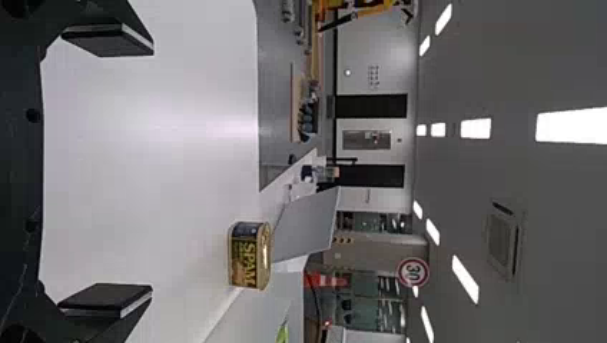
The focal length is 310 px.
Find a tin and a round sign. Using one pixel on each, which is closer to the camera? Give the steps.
Tin: pixel (249, 255), depth ≈ 44.9 cm
Round sign: pixel (413, 273), depth ≈ 465.1 cm
Comparison: 44.9 < 465.1
Answer: tin
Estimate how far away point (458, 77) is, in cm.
551.8
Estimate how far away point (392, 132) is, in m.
9.690
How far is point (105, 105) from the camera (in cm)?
23.0
